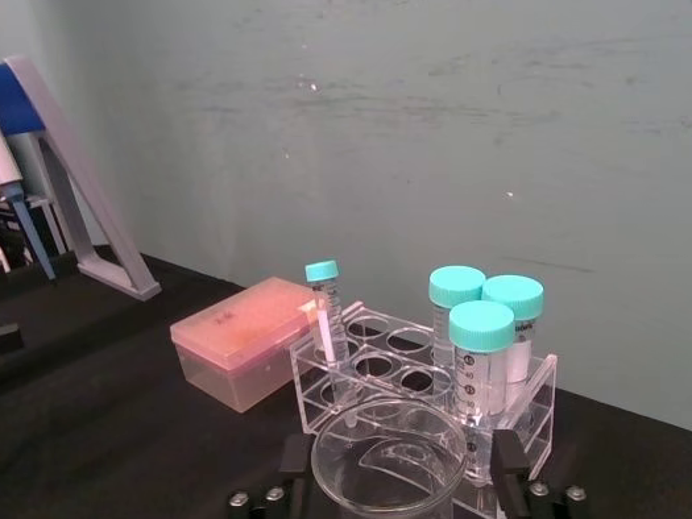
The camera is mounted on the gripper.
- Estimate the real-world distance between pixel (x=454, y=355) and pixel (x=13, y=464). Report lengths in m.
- 0.338 m
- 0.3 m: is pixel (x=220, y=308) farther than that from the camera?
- yes
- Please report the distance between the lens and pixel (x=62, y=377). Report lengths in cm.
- 48.6 cm
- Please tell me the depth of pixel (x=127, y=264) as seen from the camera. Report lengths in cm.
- 60.5 cm
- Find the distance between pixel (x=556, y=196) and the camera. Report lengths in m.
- 0.622 m
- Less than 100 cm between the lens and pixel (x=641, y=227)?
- yes
